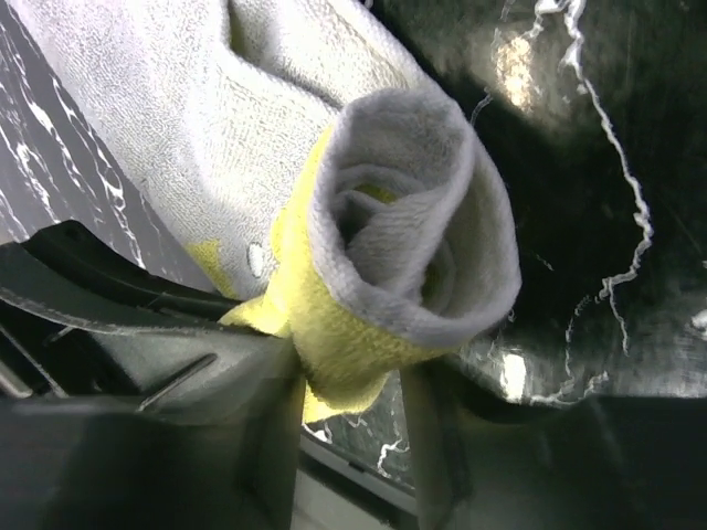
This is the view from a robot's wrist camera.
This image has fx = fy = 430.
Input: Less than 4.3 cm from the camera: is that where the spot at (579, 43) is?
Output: nope
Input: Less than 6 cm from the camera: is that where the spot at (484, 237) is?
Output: nope
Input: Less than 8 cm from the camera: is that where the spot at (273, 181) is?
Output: nope
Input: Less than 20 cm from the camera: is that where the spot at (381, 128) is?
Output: yep
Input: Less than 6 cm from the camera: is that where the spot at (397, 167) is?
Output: nope
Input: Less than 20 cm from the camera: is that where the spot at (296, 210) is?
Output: yep
